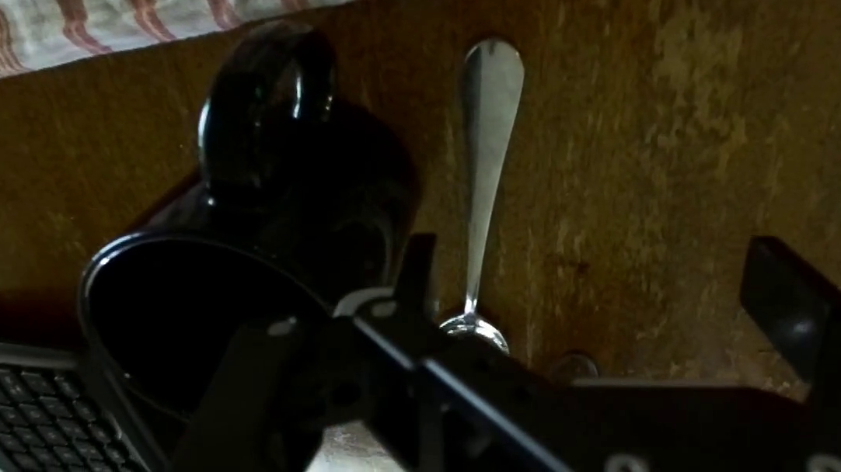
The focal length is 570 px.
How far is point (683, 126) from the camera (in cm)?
21.9
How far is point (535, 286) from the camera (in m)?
0.267
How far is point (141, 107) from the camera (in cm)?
23.5
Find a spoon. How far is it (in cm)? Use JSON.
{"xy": [492, 82], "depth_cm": 21.6}
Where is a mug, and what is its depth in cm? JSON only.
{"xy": [274, 234], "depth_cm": 15.9}
